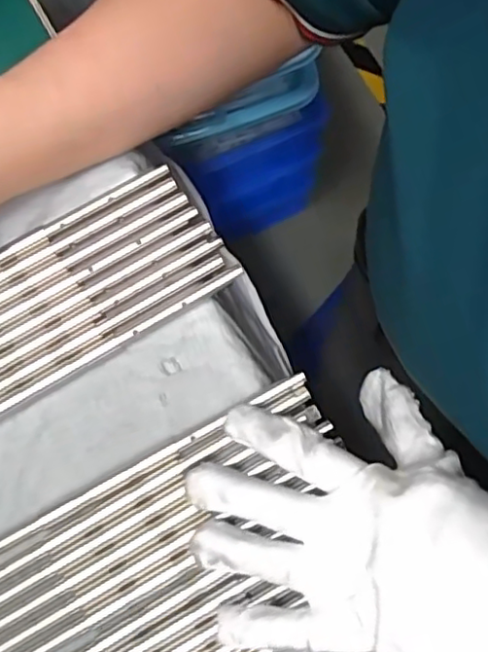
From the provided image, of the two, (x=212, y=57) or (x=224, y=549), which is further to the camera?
(x=212, y=57)

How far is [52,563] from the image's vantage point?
0.300 meters

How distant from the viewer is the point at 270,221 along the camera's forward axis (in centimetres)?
108.2

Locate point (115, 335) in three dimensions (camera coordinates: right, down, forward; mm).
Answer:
(-66, 6, 324)

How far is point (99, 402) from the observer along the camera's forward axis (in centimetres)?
32.0

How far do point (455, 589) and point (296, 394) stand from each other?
0.377ft

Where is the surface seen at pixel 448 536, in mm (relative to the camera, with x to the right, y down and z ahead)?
(82, 85, 249)

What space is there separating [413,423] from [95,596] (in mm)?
173

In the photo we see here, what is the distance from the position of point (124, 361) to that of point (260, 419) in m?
0.079

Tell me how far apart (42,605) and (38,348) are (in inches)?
4.87

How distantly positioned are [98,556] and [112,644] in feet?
0.134

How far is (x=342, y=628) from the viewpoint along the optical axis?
0.265 m

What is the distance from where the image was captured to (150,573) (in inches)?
11.78

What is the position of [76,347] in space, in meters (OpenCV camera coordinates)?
(-0.085, 0.012, 0.321)

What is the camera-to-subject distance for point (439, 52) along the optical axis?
0.735ft

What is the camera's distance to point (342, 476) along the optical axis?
28.2 centimetres

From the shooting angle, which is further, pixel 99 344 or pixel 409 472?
pixel 99 344

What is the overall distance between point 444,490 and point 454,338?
6.7 cm

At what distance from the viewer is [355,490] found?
0.278 m

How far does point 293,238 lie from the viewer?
1.100 m
